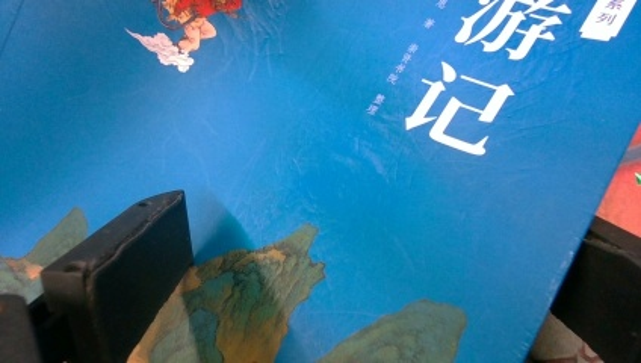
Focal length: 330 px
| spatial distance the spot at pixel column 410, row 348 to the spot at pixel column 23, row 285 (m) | 0.110 |
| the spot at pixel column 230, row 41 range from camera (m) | 0.132 |
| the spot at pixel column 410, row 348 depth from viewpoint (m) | 0.072 |
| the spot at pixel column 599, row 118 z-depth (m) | 0.082 |
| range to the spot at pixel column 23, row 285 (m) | 0.096 |
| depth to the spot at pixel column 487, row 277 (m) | 0.075 |
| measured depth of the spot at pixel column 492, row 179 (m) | 0.083 |
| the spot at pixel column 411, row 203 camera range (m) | 0.085 |
